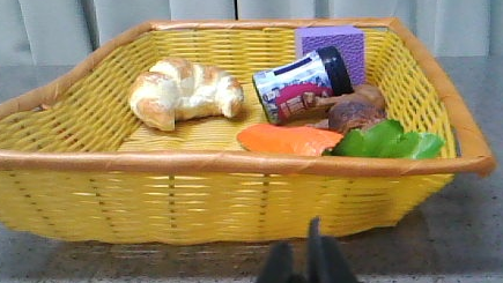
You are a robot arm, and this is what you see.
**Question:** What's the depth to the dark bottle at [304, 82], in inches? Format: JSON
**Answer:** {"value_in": 18.7}

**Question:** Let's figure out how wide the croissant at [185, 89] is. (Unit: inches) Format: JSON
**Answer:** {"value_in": 2.1}

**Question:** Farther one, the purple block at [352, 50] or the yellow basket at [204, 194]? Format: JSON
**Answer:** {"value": "purple block"}

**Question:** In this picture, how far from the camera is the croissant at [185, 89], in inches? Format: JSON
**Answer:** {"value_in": 19.6}

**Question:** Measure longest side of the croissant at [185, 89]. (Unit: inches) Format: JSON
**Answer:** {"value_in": 3.8}

